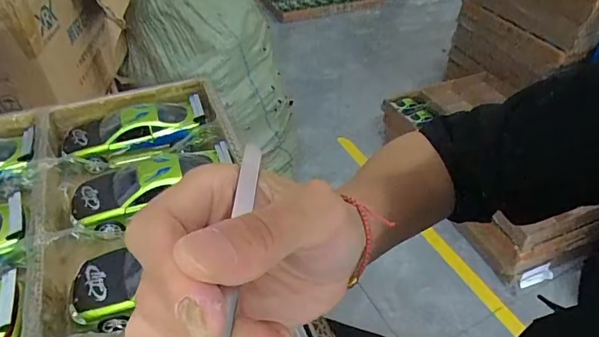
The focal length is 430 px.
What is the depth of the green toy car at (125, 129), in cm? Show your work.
Edge pixels: (61, 155), (205, 112)
Physical size ≈ 14.1 cm
Size in the image = √((205 − 61)² + (155 − 112)²) = 150 px
Depth = focal length × physical size / size in the image = 430 × 14.1 / 150 = 40.4 cm
